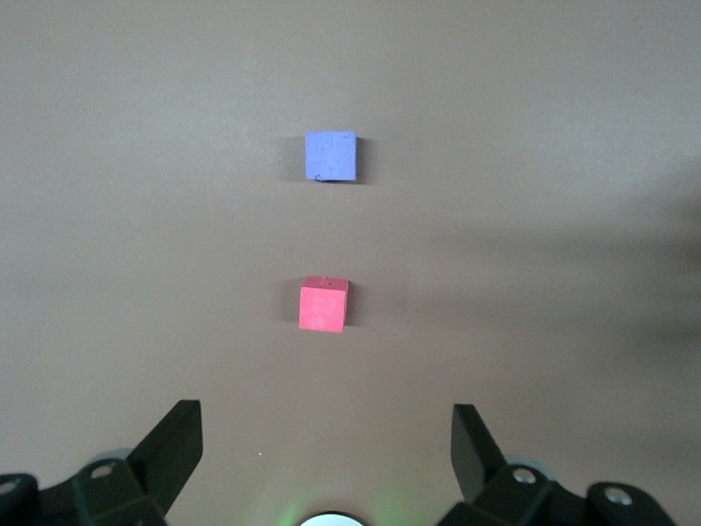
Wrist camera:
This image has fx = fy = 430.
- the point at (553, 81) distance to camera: 55.1 centimetres
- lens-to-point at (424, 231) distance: 59.9 centimetres
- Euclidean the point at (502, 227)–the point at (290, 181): 30.3 centimetres
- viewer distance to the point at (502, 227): 59.3 centimetres
